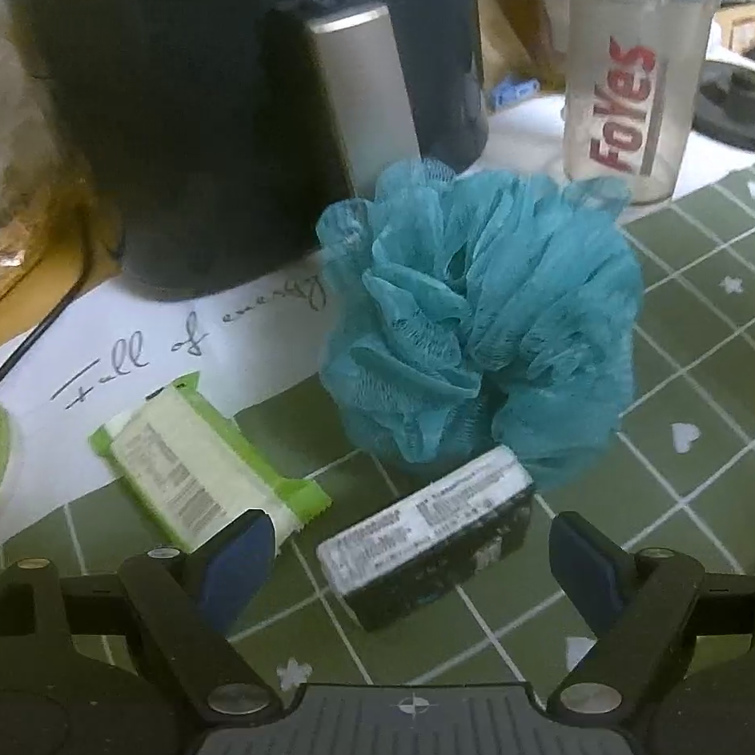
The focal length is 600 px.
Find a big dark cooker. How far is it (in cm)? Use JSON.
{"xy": [227, 53], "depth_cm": 21.1}
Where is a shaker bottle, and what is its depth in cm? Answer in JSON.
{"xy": [638, 68], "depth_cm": 24.7}
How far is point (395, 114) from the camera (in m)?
0.221
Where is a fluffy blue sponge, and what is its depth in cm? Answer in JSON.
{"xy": [481, 326], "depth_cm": 18.7}
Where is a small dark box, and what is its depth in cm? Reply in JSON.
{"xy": [428, 547], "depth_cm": 18.1}
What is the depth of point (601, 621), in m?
0.105
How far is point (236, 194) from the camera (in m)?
0.270
